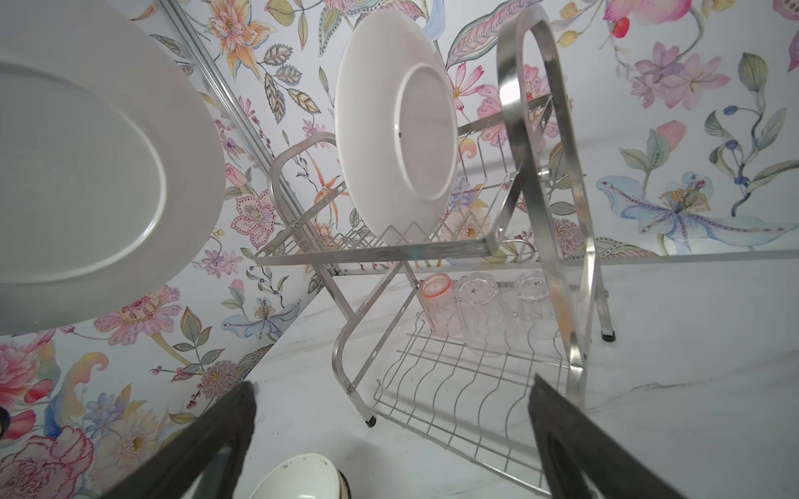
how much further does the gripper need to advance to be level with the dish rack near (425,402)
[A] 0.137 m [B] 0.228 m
B
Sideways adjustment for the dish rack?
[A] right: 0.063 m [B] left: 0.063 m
A
